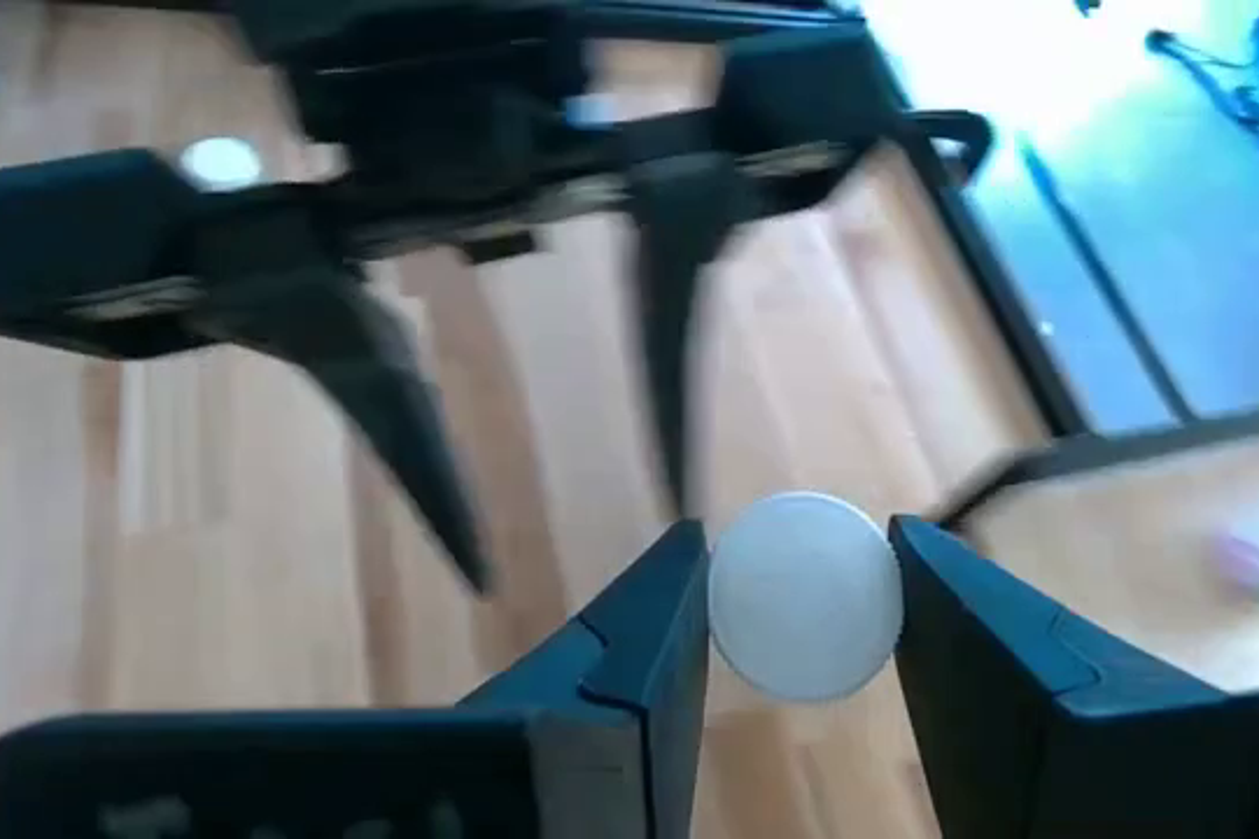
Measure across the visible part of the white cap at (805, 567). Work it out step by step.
Actual span ≈ 2.6 cm
Endpoints: (805, 492), (805, 700)
Apparent span = 700 - 492 = 208 px
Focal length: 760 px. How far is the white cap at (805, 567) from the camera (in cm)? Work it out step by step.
Distance = focal length * actual span / apparent span = 760 * 2.6 / 208 = 9.5 cm
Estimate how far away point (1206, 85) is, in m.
2.70
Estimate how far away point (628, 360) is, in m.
0.43
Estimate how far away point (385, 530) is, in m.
0.34
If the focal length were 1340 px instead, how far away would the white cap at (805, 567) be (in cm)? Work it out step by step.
Distance = focal length * actual span / apparent span = 1340 * 2.6 / 208 = 16.8 cm
